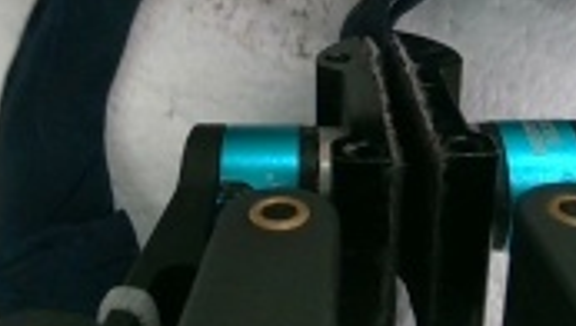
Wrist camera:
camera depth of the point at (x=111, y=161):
119 millimetres
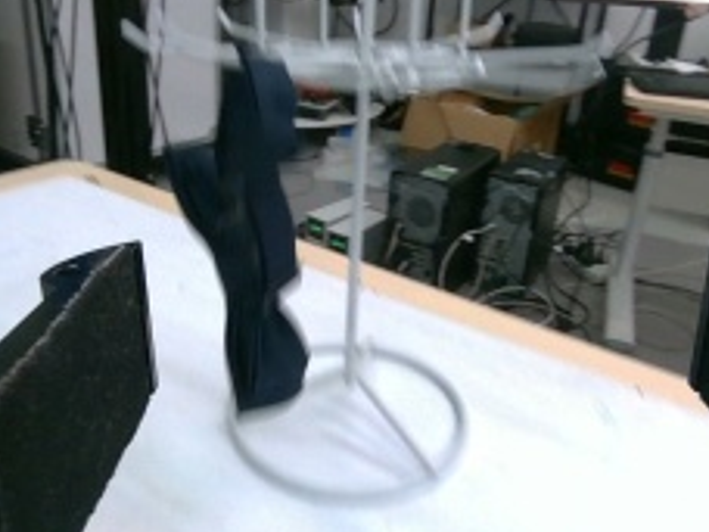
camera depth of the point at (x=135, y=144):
1536 millimetres
